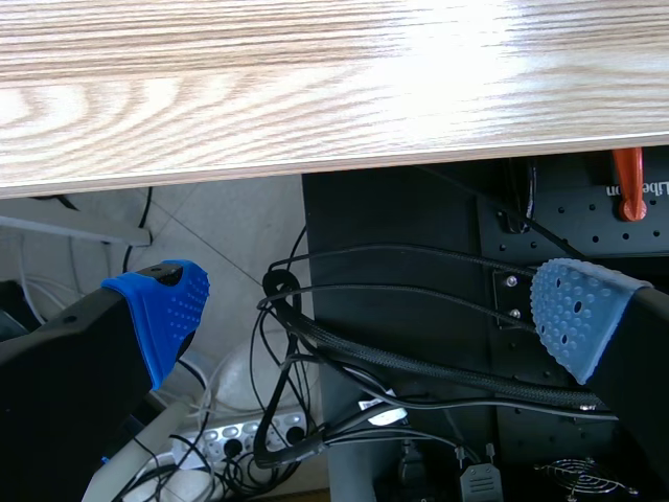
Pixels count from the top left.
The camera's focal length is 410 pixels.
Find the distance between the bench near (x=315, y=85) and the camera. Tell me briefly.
Looks like 0.15 m.

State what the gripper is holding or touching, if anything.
The gripper is open and isn't holding anything.

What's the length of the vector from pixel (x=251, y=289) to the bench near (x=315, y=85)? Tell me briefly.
approx 0.73 m

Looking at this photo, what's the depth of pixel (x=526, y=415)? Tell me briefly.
Somewhere near 0.37 m.

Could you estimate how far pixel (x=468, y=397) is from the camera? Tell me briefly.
Estimated at 0.36 m.

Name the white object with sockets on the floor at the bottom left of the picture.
A power strip

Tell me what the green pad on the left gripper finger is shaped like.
The pad is blue, not green; it's a rounded, bumpy fingertip cover.

